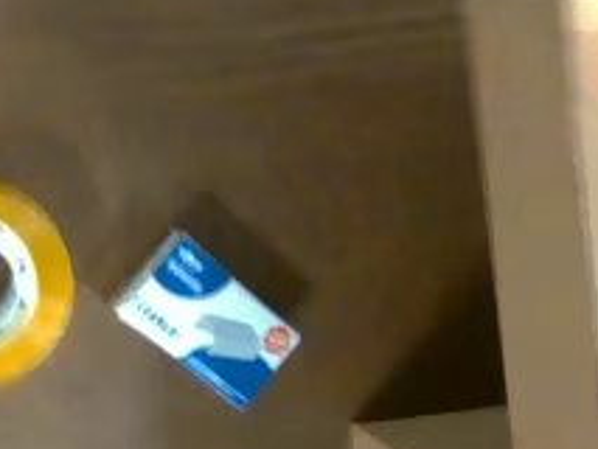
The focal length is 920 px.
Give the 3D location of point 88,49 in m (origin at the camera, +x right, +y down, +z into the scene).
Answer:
(-0.063, -0.052, 0.269)

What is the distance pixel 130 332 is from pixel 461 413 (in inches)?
4.88

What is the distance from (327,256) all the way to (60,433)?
0.103 m

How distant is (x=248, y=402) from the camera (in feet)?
0.933

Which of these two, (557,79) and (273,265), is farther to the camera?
(273,265)

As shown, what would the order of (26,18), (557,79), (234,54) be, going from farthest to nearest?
(234,54) > (26,18) > (557,79)

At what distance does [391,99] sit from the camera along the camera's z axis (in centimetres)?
30.9

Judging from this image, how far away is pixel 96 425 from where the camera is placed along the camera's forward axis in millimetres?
281

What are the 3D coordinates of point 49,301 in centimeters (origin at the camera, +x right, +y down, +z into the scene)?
(-7.0, 2.2, 25.3)

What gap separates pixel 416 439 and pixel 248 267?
0.264ft

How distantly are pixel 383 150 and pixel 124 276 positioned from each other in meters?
0.096

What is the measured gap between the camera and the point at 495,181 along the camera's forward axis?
24.4 cm

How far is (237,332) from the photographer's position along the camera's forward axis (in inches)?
10.94

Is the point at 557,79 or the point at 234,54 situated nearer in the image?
the point at 557,79

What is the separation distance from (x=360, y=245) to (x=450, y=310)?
0.143ft

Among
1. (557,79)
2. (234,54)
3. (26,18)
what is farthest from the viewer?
(234,54)

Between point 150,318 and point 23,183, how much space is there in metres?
0.054

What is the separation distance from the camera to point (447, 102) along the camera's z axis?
12.48 inches

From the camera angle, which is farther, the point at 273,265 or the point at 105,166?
the point at 273,265

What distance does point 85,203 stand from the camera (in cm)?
27.3

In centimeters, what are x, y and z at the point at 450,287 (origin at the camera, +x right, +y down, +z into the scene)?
(5.3, 2.3, 32.5)

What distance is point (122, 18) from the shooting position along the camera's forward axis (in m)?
0.272

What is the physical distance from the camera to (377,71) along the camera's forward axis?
1.001 feet
